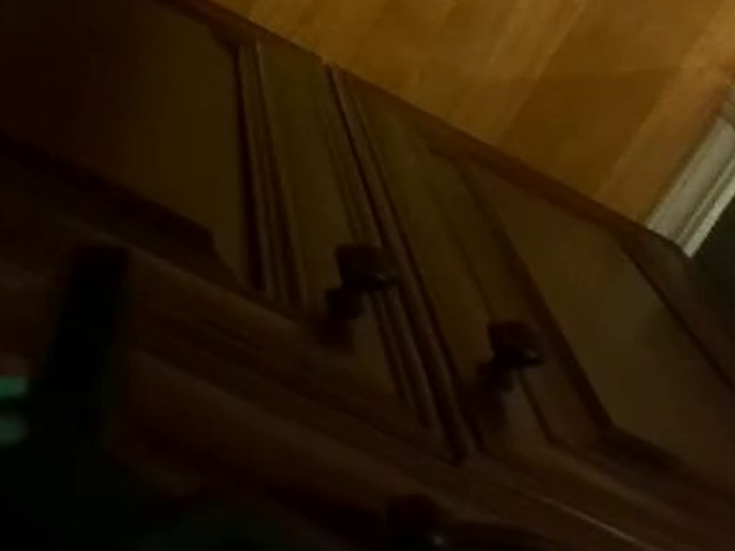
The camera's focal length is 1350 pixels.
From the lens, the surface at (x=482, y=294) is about 75.4 cm away.
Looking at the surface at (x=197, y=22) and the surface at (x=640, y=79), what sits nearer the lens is the surface at (x=197, y=22).
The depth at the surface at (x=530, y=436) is 59.3 cm.
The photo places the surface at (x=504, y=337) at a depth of 63.9 cm.
